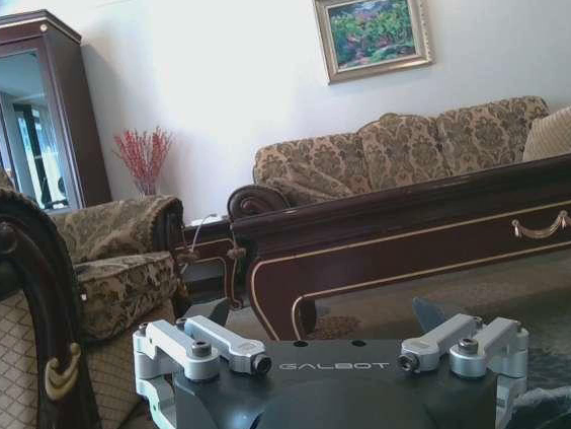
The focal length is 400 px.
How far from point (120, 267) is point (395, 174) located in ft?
6.465

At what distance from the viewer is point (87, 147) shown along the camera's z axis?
2.856 m

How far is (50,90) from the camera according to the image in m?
2.658

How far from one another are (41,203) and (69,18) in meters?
1.464

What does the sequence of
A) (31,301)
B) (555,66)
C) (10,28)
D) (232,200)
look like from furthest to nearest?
(555,66), (10,28), (232,200), (31,301)

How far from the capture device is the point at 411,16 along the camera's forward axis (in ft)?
9.602

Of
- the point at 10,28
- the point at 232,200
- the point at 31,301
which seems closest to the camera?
the point at 31,301

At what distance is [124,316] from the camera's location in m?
1.055

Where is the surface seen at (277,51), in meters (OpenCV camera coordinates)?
(-0.055, -1.223, 2.991)

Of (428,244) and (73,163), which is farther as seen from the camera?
(73,163)

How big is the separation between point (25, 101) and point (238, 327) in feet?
7.062

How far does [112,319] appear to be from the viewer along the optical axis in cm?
101.4

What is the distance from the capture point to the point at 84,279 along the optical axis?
38.68 inches

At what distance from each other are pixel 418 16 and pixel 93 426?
3143 millimetres

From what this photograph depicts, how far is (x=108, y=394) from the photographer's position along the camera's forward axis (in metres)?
1.007

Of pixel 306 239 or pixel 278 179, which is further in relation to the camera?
pixel 278 179

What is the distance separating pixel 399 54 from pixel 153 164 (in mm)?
1996

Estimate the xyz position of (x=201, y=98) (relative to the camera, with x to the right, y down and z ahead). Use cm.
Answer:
(-62.7, -86.9, 302.7)

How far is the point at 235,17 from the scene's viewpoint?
300.1 cm

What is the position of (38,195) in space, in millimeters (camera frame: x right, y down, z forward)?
(-1654, -129, 2724)

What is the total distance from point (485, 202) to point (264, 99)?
236.9cm

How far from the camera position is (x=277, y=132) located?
300.5 centimetres

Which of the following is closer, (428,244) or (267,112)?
(428,244)
